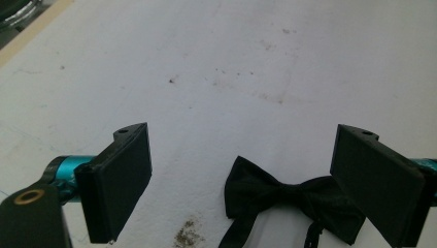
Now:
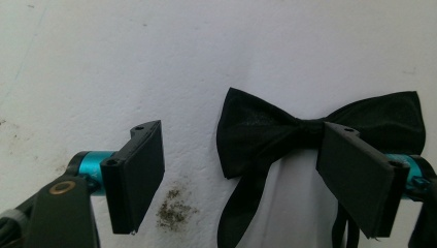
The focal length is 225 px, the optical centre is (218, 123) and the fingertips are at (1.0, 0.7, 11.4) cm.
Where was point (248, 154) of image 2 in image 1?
[245, 202]
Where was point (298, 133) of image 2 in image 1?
[278, 191]
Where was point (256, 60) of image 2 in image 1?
[258, 140]
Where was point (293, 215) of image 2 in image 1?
out of view
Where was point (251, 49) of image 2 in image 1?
[257, 132]
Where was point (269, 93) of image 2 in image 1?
[264, 163]
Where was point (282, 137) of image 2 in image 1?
[267, 192]
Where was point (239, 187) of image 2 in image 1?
[234, 225]
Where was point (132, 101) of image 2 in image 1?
[172, 155]
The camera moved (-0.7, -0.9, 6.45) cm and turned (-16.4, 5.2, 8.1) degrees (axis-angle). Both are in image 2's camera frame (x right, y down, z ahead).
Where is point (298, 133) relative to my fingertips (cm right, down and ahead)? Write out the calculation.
Match in image 1: (278, 191)
Lens distortion: small
Corrected for the turn = (278, 191) rotated by (16.4, -5.2, -8.1) degrees = (259, 117)
Disparity in x = 259 - 298 = -39 px
Pixels from centre = 259 - 218 = 41 px
Depth = (focal length * move right - pixels from centre * move ahead) / disparity = (225 * (-0.7) - 41 * 6.45) / (-39) = (-157.5 - 264.45) / (-39) = -421.95 / (-39) = 10.8 cm
Right of the camera = (x - centre x) * depth / focal length = (298 - 218) * 10.8 / 225 = 3.8 cm
Down from the camera = (y - centre y) * depth / focal length = (133 - 123) * 10.8 / 225 = 0.5 cm
Offset = (right, down, depth) - fingertips = (3.8, 0.5, 10.8) - (1.0, 0.7, 11.4) = (2.8, -0.2, -0.6) cm
Between the fingers? maybe
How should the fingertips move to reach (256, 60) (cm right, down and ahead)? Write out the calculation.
Match in image 1: (258, 140)
Lens distortion: small
Corrected for the turn = (258, 140) rotated by (16.4, -5.2, -8.1) degrees = (235, 71)
Disparity in x = 235 - 256 = -21 px
Pixels from centre = 235 - 218 = 17 px
Depth = (focal length * move right - pixels from centre * move ahead) / disparity = (225 * (-0.7) - 17 * 6.45) / (-21) = (-157.5 - 109.65) / (-21) = -267.15 / (-21) = 12.7 cm
Right of the camera = (x - centre x) * depth / focal length = (256 - 218) * 12.7 / 225 = 2.1 cm
Down from the camera = (y - centre y) * depth / focal length = (60 - 123) * 12.7 / 225 = -3.6 cm
Offset = (right, down, depth) - fingertips = (2.1, -3.6, 12.7) - (1.0, 0.7, 11.4) = (1.1, -4.3, 1.3) cm
Between the fingers? no
